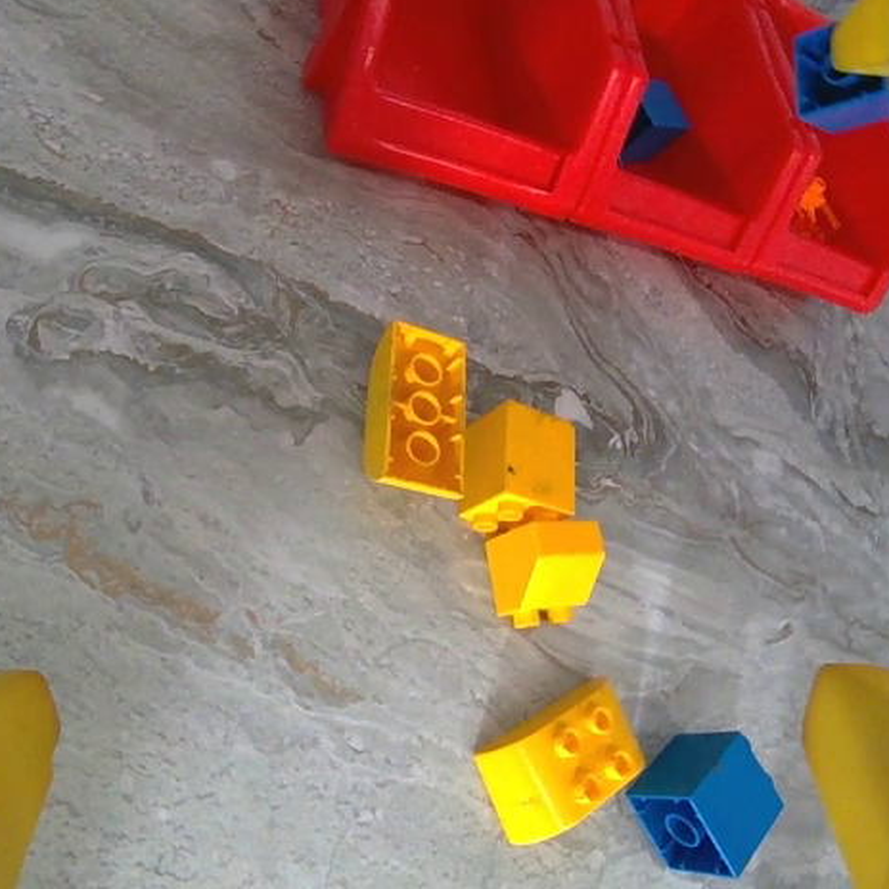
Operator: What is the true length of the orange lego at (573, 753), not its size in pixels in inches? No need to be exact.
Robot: 2 inches.
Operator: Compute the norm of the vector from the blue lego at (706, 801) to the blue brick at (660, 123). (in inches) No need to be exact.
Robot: 13 inches.
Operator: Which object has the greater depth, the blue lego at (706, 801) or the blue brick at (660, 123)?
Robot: The blue brick.
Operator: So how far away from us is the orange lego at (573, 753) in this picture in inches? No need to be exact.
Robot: 10 inches.
